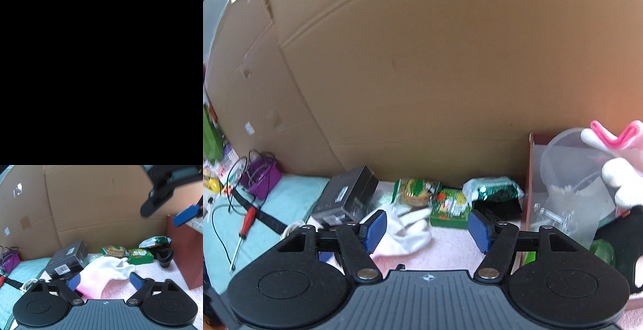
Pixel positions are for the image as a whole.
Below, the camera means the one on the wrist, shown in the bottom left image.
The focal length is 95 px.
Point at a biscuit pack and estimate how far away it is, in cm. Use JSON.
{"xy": [114, 250], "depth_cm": 25.1}
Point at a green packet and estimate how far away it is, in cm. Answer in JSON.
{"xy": [139, 256], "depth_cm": 22.9}
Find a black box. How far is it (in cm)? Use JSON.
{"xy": [70, 260], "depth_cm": 19.8}
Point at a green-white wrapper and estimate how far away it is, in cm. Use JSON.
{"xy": [154, 241], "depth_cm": 21.6}
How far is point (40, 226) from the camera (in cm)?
29.2
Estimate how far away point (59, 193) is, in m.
0.229
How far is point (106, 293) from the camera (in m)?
0.174
